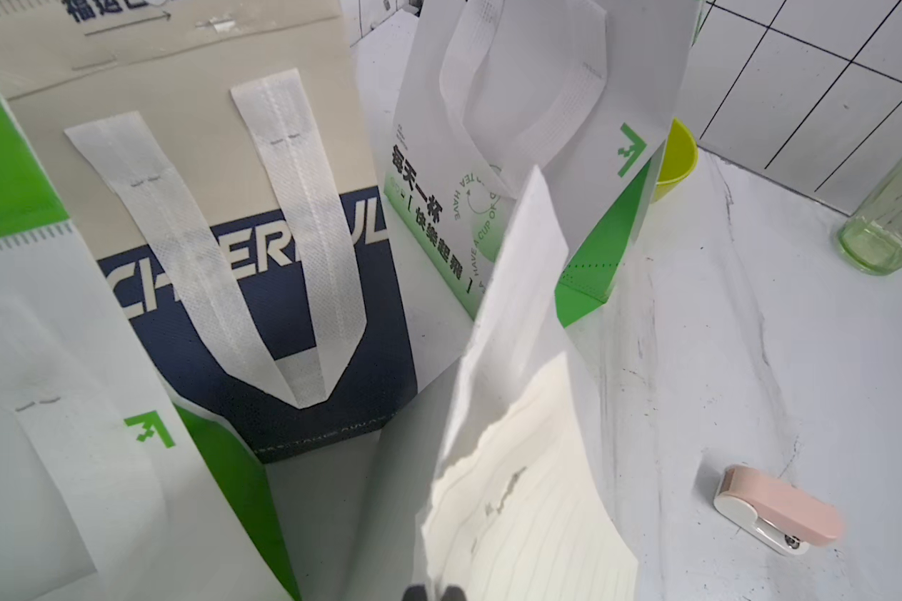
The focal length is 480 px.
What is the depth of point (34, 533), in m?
0.153
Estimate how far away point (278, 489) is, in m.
0.319
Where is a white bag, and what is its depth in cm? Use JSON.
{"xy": [553, 41], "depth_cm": 25.6}
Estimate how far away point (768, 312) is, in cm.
42.3
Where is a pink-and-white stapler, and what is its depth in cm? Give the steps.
Position in the image: (771, 508)
Edge pixels: (763, 542), (792, 486)
Size in the image = √((792 - 763)² + (542 - 486)²) = 63 px
True size ≈ 4.3 cm
Distance from the camera = focal length × true size / size in the image = 480 × 4.3 / 63 = 32.8 cm
